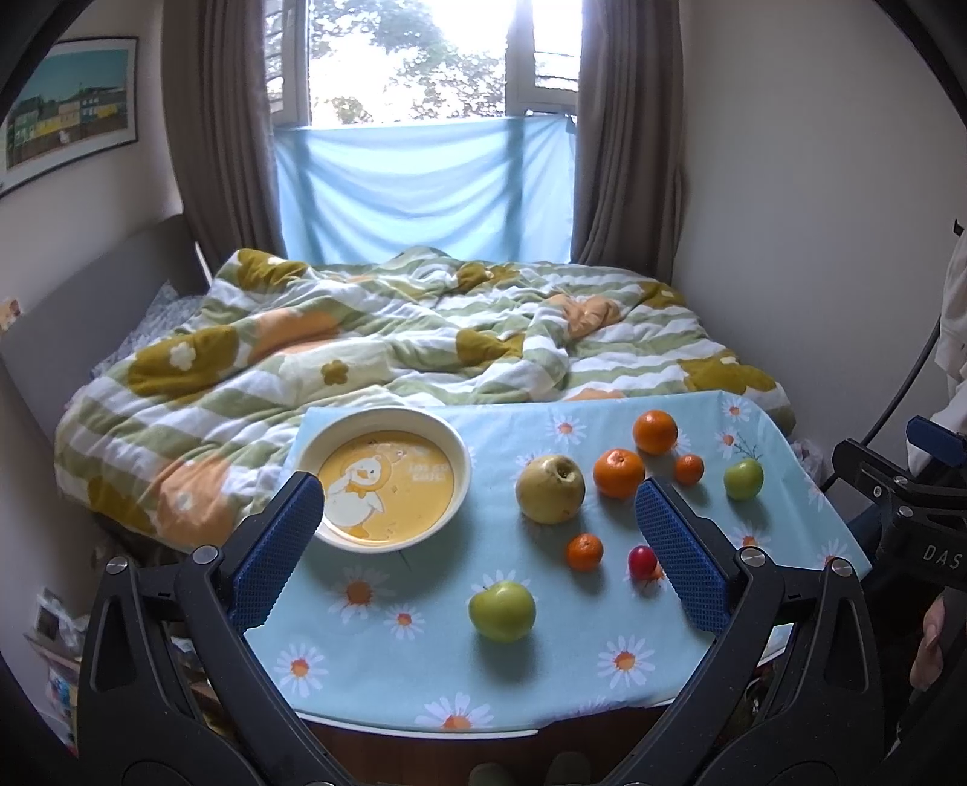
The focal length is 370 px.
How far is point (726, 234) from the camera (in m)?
1.022
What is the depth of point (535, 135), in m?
1.341
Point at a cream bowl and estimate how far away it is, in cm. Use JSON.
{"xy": [443, 448], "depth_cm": 43.0}
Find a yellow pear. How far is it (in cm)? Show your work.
Position in the image: (551, 488)
Opposite edges: (515, 489), (585, 489)
Size in the image = 585 − 515 = 70 px
Physical size ≈ 6.9 cm
Depth = focal length × physical size / size in the image = 370 × 6.9 / 70 = 36.5 cm
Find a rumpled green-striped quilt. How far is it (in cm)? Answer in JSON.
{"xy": [375, 337], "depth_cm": 91.4}
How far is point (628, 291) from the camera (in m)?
1.176
